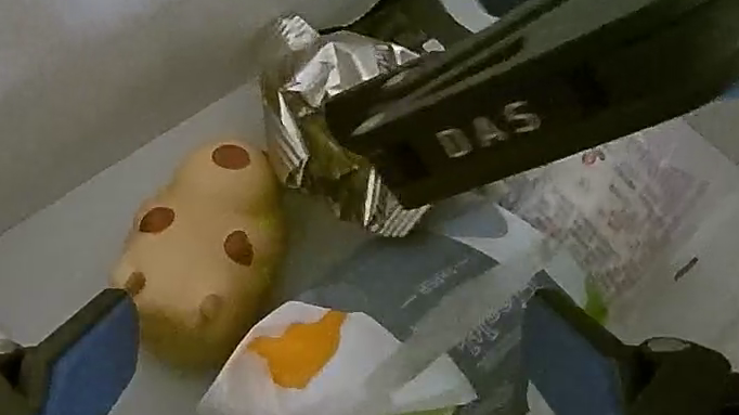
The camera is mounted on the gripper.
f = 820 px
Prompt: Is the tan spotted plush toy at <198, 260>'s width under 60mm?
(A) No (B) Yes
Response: (B)

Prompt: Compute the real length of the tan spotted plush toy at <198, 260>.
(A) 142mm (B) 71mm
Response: (B)

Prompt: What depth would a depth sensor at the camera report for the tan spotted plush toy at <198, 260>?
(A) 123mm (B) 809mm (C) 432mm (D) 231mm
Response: (D)

